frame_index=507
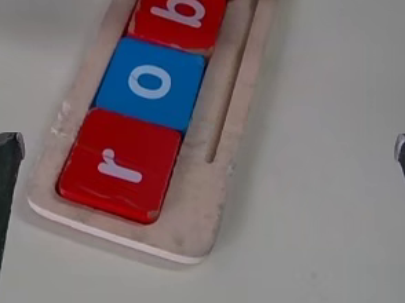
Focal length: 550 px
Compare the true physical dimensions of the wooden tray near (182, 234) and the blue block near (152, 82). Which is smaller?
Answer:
the blue block
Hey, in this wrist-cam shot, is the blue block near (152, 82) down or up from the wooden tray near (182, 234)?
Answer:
up
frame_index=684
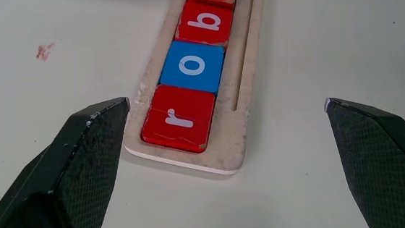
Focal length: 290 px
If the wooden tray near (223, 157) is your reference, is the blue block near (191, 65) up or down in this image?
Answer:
up
